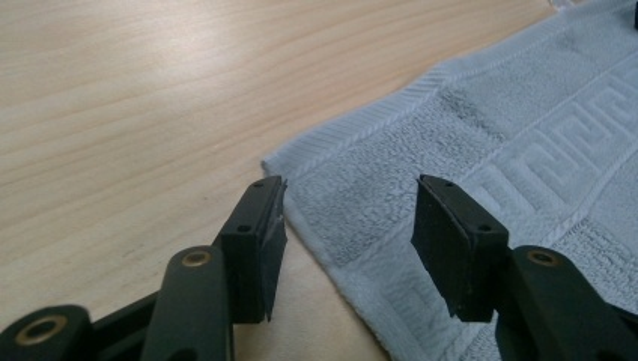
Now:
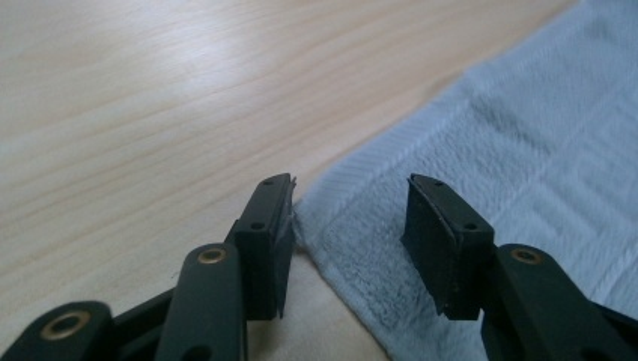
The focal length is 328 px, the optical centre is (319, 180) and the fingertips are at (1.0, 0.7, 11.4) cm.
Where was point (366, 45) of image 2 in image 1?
[335, 45]
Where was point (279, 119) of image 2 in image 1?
[242, 112]
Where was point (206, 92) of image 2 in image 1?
[173, 82]
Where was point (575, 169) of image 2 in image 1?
[523, 155]
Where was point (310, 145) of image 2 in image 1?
[270, 137]
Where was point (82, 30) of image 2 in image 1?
[50, 14]
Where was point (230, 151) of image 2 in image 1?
[192, 139]
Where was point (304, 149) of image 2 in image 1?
[264, 142]
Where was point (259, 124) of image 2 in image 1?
[222, 115]
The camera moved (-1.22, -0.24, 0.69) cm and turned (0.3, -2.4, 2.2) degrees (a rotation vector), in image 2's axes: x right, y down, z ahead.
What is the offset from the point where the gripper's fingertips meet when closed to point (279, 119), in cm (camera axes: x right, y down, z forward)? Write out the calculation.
Same point in image 1: (242, 112)
Lens distortion: small
With the camera's turn undone = (242, 112) rotated by (-0.3, 2.4, -2.2) degrees = (254, 117)
Disparity in x = 254 - 279 = -25 px
Pixels from centre = 254 - 319 = -65 px
Depth = (focal length * move right - pixels from centre * move ahead) / disparity = (328 * (-1.22) - (-65) * 0.69) / (-25) = (-400.16 - (-44.85)) / (-25) = -355.31 / (-25) = 14.2 cm
Right of the camera = (x - centre x) * depth / focal length = (279 - 319) * 14.2 / 328 = -1.7 cm
Down from the camera = (y - centre y) * depth / focal length = (119 - 180) * 14.2 / 328 = -2.6 cm
Offset = (right, down, depth) - fingertips = (-1.7, -2.6, 14.2) - (1.0, 0.7, 11.4) = (-2.7, -3.3, 2.8) cm
Would the fingertips close on that exact spot? no
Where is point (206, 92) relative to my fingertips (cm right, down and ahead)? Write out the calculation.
Same point in image 1: (173, 82)
Lens distortion: small, but there's too little parallax to triangulate reliably
Depth by eye: about 14.2 cm
Right of the camera = (x - centre x) * depth / focal length = (206 - 319) * 14.2 / 328 = -4.9 cm
Down from the camera = (y - centre y) * depth / focal length = (92 - 180) * 14.2 / 328 = -3.8 cm
Offset = (right, down, depth) - fingertips = (-4.9, -3.8, 14.2) - (1.0, 0.7, 11.4) = (-5.9, -4.5, 2.8) cm
Would the fingertips close on that exact spot? no
